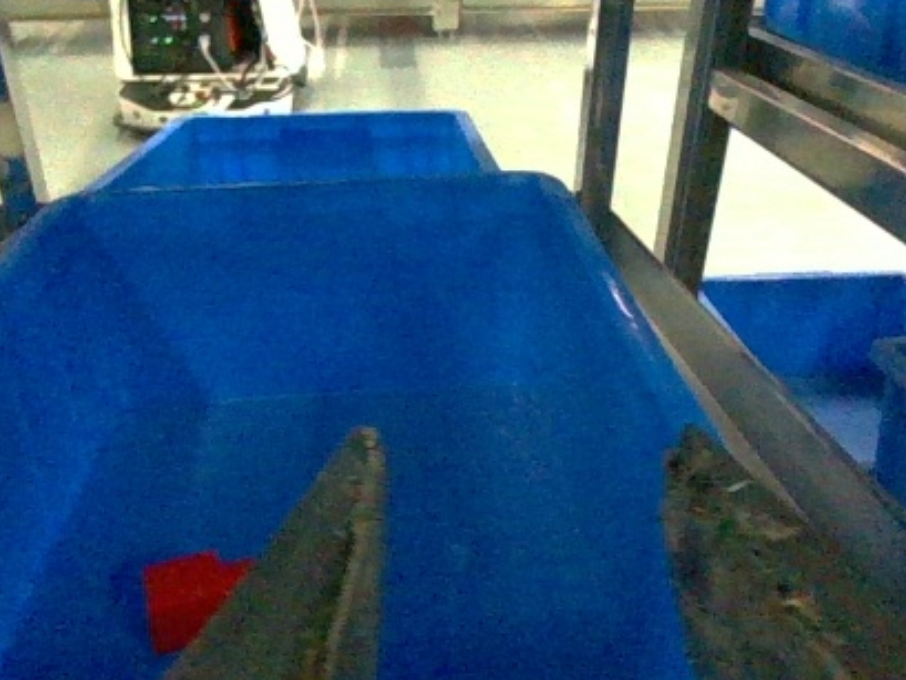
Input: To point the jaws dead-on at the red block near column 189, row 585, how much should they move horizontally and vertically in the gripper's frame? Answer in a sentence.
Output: Correction is 0.140 m to the left and 0.296 m down.
